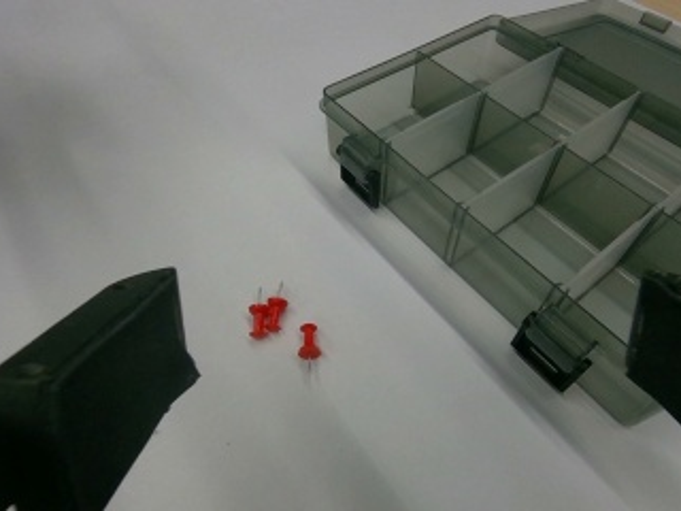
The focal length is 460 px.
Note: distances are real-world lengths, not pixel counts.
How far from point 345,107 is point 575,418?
17.7 cm

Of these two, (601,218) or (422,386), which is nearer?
(422,386)

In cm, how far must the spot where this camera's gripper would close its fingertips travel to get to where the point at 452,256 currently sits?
10.0

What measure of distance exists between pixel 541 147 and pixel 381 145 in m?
0.075

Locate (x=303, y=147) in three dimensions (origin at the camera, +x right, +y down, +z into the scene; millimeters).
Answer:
(-21, -61, 264)

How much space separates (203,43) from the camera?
33.1cm

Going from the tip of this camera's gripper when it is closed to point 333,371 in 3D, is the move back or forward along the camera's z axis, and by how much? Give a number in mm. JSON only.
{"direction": "forward", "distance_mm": 74}

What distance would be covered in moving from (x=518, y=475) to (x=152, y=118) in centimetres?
26.9

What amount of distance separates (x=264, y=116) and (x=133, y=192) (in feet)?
0.290

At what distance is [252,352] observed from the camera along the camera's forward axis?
0.192 meters

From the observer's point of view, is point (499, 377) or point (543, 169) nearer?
point (499, 377)

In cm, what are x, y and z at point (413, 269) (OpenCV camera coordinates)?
(3.4, 0.6, 21.3)

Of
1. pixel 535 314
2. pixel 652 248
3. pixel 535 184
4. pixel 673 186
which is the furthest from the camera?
pixel 673 186

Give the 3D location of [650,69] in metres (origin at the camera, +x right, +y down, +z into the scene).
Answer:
(0.207, -0.125, 0.297)

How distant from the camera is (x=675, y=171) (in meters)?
0.239

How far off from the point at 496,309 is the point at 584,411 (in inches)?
2.03

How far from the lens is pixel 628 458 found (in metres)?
0.161

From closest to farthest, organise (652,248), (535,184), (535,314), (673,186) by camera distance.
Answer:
(535,314) < (652,248) < (535,184) < (673,186)

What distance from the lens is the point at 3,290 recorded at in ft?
0.703

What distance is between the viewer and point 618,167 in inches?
9.69

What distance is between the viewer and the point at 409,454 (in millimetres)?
166

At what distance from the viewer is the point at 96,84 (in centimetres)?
30.7

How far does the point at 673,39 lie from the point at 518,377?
290 mm

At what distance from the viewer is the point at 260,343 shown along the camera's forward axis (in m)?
0.194

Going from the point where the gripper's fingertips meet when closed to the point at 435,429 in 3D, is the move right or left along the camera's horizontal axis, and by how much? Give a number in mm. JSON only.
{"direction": "right", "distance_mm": 21}

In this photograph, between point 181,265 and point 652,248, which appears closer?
point 652,248

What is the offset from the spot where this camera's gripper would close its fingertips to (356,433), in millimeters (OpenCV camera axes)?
(-8, 59, 59)
